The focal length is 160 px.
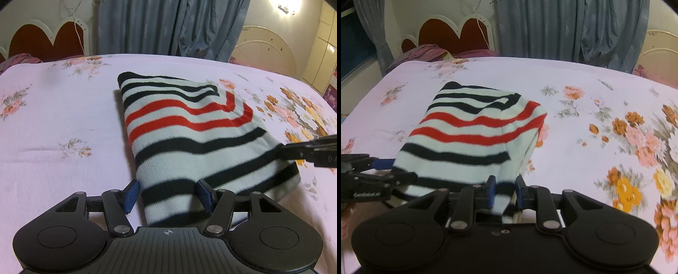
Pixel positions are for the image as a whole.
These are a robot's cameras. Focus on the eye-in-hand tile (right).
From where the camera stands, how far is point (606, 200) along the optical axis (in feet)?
0.569

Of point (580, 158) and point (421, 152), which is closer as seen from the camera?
point (421, 152)

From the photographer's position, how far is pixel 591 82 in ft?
1.214

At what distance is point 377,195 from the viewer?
11.2cm

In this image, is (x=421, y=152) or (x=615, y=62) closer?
(x=421, y=152)

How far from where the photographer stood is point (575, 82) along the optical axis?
37.4 centimetres

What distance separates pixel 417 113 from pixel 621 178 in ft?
1.452

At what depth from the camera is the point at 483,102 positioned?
274 millimetres

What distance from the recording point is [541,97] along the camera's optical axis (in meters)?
0.336

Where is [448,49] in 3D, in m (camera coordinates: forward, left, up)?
(1.472, 0.669, 1.073)

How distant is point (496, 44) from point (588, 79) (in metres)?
1.337

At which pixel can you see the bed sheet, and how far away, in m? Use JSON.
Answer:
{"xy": [604, 137], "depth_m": 0.246}

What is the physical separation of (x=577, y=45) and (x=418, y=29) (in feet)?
5.955

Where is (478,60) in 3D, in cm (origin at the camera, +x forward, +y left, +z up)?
(52.9, 11.0, 31.4)

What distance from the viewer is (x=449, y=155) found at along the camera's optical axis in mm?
199

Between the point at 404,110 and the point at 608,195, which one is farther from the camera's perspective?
the point at 404,110

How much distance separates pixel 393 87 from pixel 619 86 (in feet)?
2.614

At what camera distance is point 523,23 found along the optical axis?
44.33 inches

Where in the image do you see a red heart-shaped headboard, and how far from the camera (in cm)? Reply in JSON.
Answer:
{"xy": [450, 36], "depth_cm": 136.3}
